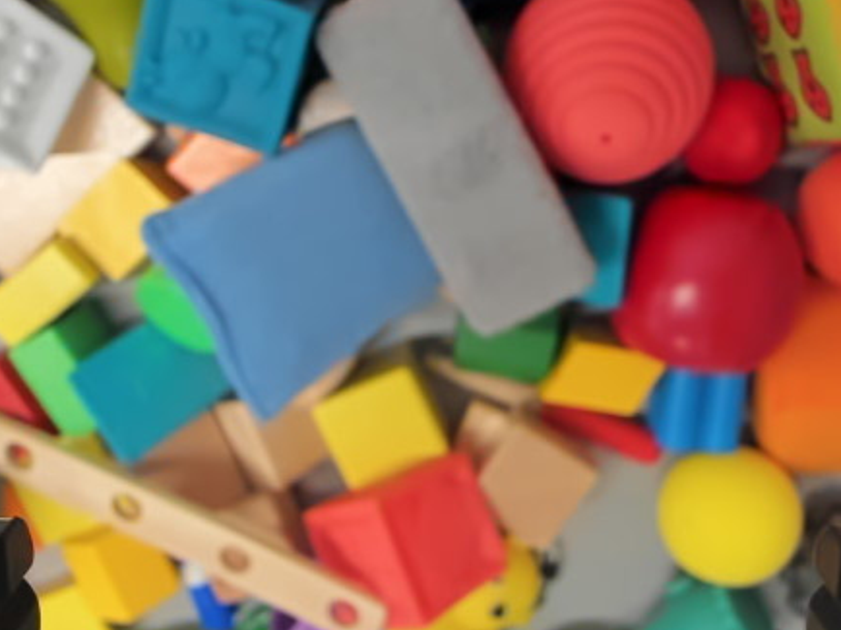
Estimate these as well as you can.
Q: How wide must the gripper open to fit around the red block at pixel (417, 537), in inches? Digits only.
A: 2.4
Q: Measure the width of the yellow ball at pixel (731, 508) from the image. I need it in inches. Digits only.
A: 2.2
Q: I'd like the distance from the camera to the grey foam block at pixel (404, 53). I need it in inches. Digits only.
A: 13.6
Q: Estimate how far from the lens the yellow ball at pixel (731, 508) is. I need it in inches. Digits only.
A: 16.1
Q: how far away is the grey foam block at pixel (404, 53) from the red block at pixel (417, 537)
I need it in inches. Digits only.
A: 7.0
